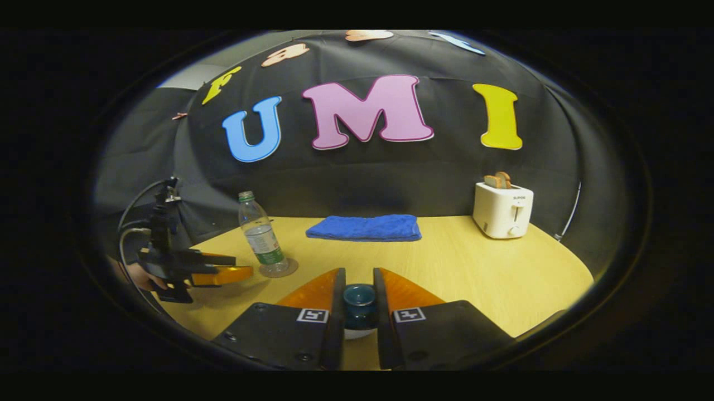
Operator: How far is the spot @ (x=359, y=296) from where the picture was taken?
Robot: 10 centimeters
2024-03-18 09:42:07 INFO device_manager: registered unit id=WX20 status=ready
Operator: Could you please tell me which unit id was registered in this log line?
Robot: WX20
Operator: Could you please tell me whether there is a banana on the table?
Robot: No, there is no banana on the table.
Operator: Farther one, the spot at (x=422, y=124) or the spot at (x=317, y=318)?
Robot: the spot at (x=422, y=124)
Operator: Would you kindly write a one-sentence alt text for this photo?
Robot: A fisheye view of a tabletop scene in front of a black cloth backdrop decorated with large colourful letters.
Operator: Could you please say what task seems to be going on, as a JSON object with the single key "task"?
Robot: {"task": "handling a small round teal object with a gripper"}
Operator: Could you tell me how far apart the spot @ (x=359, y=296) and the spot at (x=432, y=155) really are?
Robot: 47 centimeters
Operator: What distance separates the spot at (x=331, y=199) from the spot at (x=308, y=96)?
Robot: 43 centimeters
